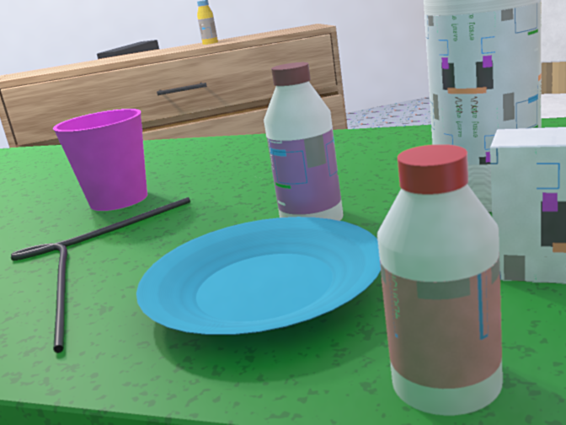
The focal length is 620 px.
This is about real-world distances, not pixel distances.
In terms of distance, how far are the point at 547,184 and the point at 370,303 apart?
0.129 metres

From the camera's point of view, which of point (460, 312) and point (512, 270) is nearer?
point (460, 312)

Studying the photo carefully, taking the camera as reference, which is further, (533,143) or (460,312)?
(533,143)

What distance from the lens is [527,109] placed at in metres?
0.467

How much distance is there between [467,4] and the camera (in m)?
0.440

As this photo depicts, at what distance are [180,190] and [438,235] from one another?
44.9 centimetres

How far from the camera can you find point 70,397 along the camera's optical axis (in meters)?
0.347

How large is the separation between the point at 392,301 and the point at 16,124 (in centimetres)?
146.1

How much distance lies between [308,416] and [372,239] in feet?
0.534

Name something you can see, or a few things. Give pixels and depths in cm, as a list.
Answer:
- cup (106, 157): 61.3 cm
- bottle (441, 286): 26.0 cm

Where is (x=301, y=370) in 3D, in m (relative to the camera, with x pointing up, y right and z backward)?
(-0.086, 0.010, -0.335)

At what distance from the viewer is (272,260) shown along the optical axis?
462 millimetres

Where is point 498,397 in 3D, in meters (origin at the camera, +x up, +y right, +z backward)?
(-0.088, 0.103, -0.290)

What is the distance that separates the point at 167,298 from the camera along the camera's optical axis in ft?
1.354

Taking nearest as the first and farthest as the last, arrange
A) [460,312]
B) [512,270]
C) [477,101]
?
[460,312] < [512,270] < [477,101]

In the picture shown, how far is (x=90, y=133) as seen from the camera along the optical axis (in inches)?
23.61

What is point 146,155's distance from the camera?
833mm

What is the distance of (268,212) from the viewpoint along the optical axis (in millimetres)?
568
